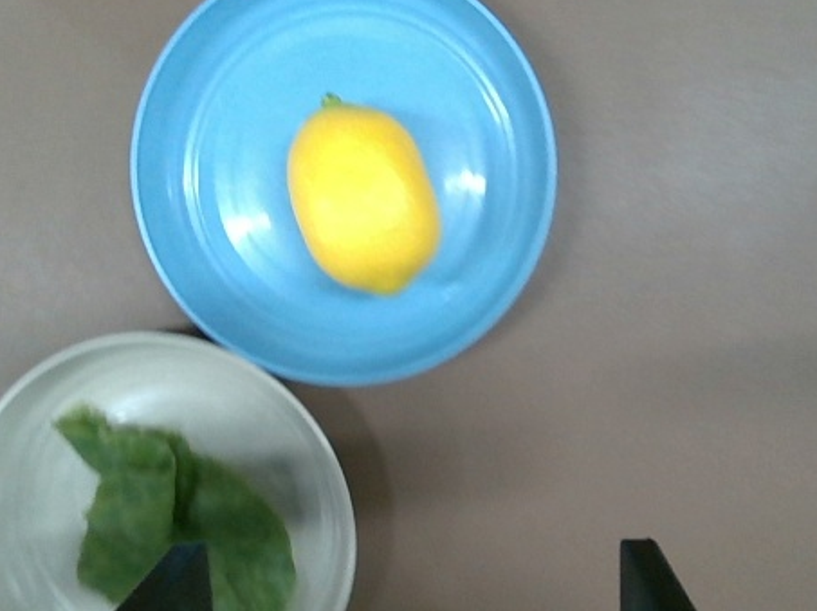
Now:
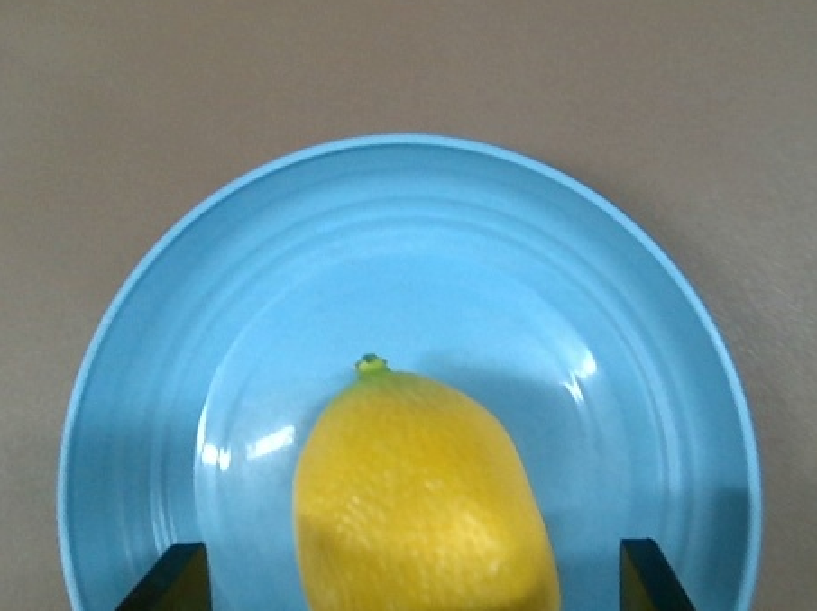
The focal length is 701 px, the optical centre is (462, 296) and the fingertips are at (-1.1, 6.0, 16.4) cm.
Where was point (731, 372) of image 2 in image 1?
[541, 105]
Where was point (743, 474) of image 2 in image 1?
[546, 164]
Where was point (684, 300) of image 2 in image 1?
[521, 68]
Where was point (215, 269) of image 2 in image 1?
[223, 41]
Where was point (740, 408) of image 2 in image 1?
[547, 131]
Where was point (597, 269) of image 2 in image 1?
[473, 47]
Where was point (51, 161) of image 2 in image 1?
out of view
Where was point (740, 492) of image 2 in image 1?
[543, 174]
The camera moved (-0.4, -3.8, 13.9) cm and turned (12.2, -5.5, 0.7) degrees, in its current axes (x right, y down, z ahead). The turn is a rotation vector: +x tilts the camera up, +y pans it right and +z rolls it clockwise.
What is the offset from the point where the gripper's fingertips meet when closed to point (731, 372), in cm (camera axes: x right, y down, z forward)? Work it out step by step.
In image 1: (541, 105)
Lens distortion: small
With the camera's turn undone = (541, 105) rotated by (-12.2, 5.5, -0.7) degrees = (605, 256)
Disparity in x = 605 - 731 = -126 px
Pixels from centre = 605 - 462 = 143 px
Depth = (focal length * move right - pixels from centre * move ahead) / disparity = (701 * (-0.4) - 143 * 13.9) / (-126) = (-280.4 - 1987.7) / (-126) = -2268.1 / (-126) = 18.0 cm
Right of the camera = (x - centre x) * depth / focal length = (731 - 462) * 18.0 / 701 = 6.9 cm
Down from the camera = (y - centre y) * depth / focal length = (372 - 296) * 18.0 / 701 = 2.0 cm
From the fingertips = (right, down, depth) - fingertips = (6.9, 2.0, 18.0) - (-1.1, 6.0, 16.4) = (8.0, -4.0, 1.6) cm
Between the fingers? no
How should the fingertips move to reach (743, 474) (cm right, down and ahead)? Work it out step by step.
In image 1: (546, 164)
Lens distortion: small
With the camera's turn undone = (546, 164) rotated by (-12.2, 5.5, -0.7) degrees = (613, 313)
Disparity in y = 313 - 474 = -161 px
Pixels from centre = 313 - 296 = 17 px
Depth = (focal length * move down - pixels from centre * move ahead) / disparity = (701 * (-3.8) - 17 * 13.9) / (-161) = (-2663.8 - 236.3) / (-161) = -2900.1 / (-161) = 18.0 cm
Right of the camera = (x - centre x) * depth / focal length = (743 - 462) * 18.0 / 701 = 7.2 cm
Down from the camera = (y - centre y) * depth / focal length = (474 - 296) * 18.0 / 701 = 4.6 cm
From the fingertips = (right, down, depth) - fingertips = (7.2, 4.6, 18.0) - (-1.1, 6.0, 16.4) = (8.3, -1.4, 1.6) cm
Between the fingers? no
